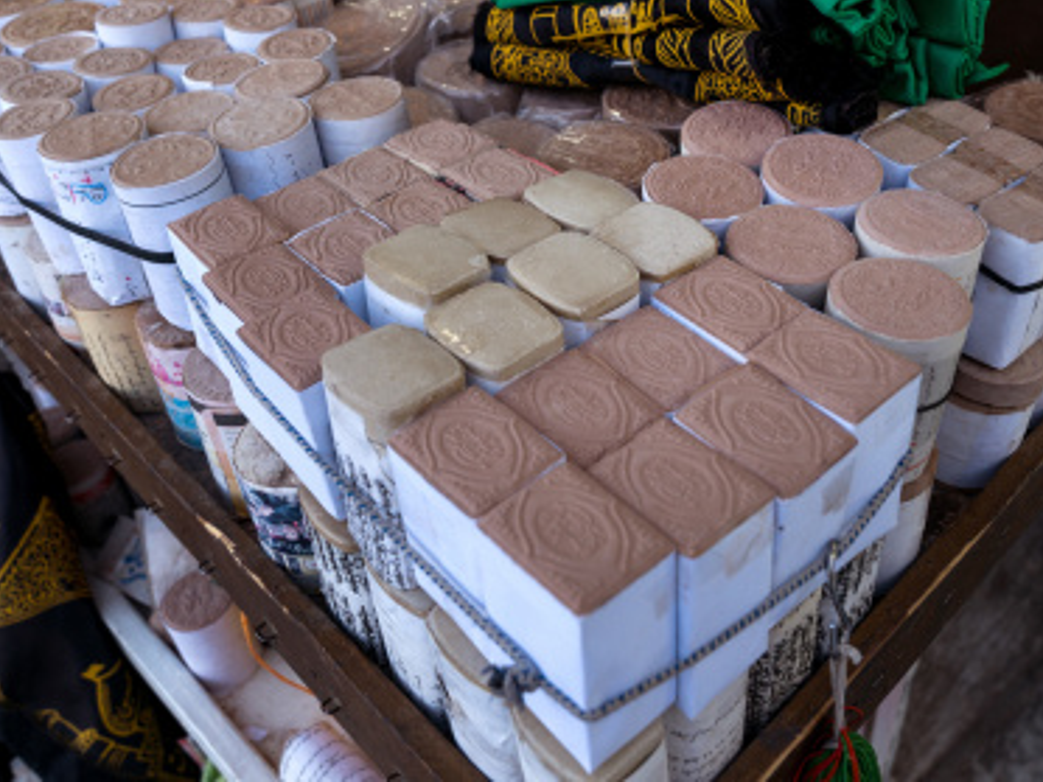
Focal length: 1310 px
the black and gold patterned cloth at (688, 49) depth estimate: 0.914 m
